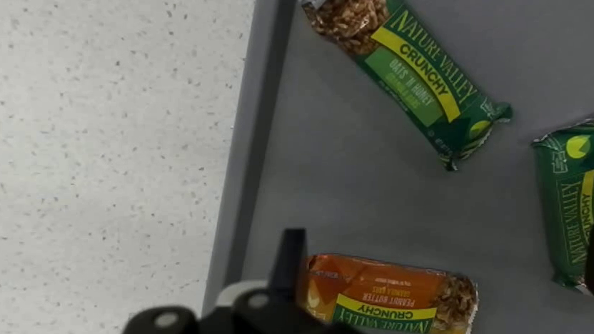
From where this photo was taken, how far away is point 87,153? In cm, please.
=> Maybe 32.1 cm.
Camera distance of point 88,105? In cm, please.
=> 31.0 cm.
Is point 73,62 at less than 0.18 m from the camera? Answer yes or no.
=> no
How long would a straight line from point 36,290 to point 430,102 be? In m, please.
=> 0.279 m
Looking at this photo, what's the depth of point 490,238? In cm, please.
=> I'd say 33.9 cm.
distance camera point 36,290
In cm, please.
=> The depth is 35.6 cm.
